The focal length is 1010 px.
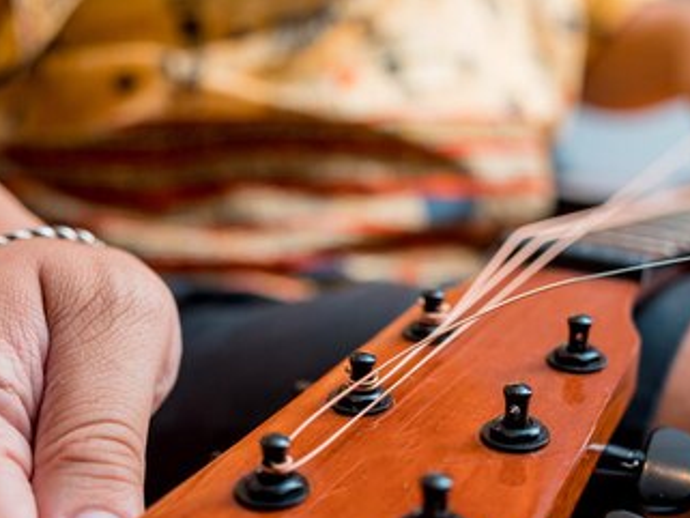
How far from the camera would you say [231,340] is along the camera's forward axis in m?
0.52

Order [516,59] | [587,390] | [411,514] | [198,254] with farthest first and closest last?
[516,59] > [198,254] > [587,390] > [411,514]

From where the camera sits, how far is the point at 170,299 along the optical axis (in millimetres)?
397

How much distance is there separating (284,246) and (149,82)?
0.47 ft

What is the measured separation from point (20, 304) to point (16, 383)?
0.03 meters

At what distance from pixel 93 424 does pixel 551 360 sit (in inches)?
7.1

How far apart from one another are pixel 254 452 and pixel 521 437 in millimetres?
88

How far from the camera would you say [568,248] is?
1.86ft

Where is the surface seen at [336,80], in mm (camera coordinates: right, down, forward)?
(-6, -126, 723)

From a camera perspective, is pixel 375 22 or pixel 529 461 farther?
pixel 375 22

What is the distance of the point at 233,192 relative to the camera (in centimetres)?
70

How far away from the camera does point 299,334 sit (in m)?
0.49

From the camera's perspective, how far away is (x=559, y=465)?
12.6 inches

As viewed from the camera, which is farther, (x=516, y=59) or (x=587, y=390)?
(x=516, y=59)

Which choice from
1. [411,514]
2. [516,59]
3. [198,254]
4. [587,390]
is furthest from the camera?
[516,59]

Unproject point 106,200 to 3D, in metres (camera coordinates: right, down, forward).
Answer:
(-0.17, -0.04, 0.71)

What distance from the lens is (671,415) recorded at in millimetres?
463

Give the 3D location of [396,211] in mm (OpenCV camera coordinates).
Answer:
(38, -34, 736)

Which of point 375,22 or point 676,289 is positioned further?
point 375,22

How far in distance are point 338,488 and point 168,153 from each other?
0.44 m

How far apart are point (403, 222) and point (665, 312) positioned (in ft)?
0.83

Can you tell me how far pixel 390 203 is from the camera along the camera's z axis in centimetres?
74

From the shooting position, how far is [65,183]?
713 mm
